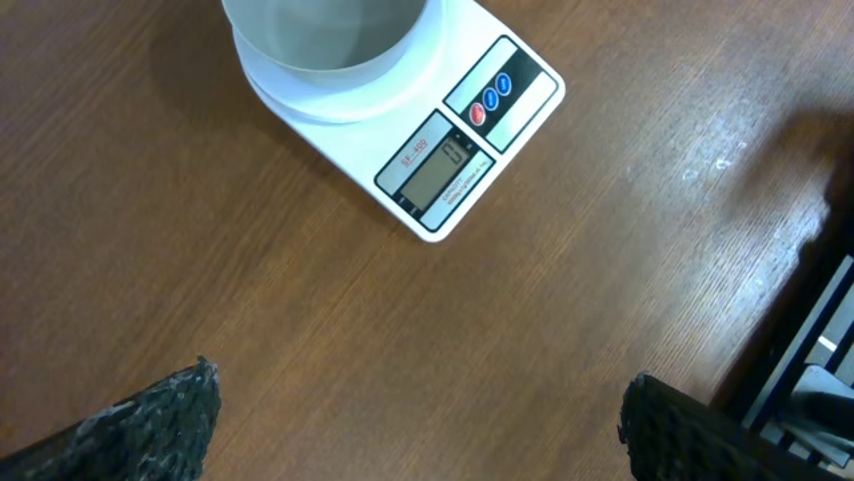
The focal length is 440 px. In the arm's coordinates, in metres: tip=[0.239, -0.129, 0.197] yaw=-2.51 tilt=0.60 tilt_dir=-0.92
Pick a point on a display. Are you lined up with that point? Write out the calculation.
Display: pixel (441, 167)
Where the gripper would land if lowered straight down: (429, 332)
Error right in the image ≈ 0.007 m
Error up in the image ≈ 0.111 m
Image right, in the arm's axes = (cos(yaw), sin(yaw)) = (cos(-2.51), sin(-2.51)) = (-0.807, -0.590)
Image up, in the arm's axes = (-sin(yaw), cos(yaw)) = (0.590, -0.807)
Move = error right * image right + error up * image up = 0.007 * (-0.807, -0.590) + 0.111 * (0.590, -0.807) = (0.060, -0.094) m
Target = tip + move = (0.239, -0.129) + (0.060, -0.094) = (0.299, -0.223) m
Length of the move = sqrt(0.060^2 + (-0.094)^2) = 0.112 m
Lined up (within 0.02 m)? 0.112 >= 0.02, so no
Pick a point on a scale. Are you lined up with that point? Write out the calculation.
Scale: pixel (422, 132)
Where the gripper would land if lowered straight down: (429, 332)
Error right in the image ≈ -0.006 m
Error up in the image ≈ 0.134 m
Image right, in the arm's axes = (cos(yaw), sin(yaw)) = (cos(-2.51), sin(-2.51)) = (-0.807, -0.590)
Image up, in the arm's axes = (-sin(yaw), cos(yaw)) = (0.590, -0.807)
Move = error right * image right + error up * image up = -0.006 * (-0.807, -0.590) + 0.134 * (0.590, -0.807) = (0.084, -0.105) m
Target = tip + move = (0.239, -0.129) + (0.084, -0.105) = (0.323, -0.234) m
Length of the move = sqrt(0.084^2 + (-0.105)^2) = 0.134 m
Lined up (within 0.02 m)? 0.134 >= 0.02, so no
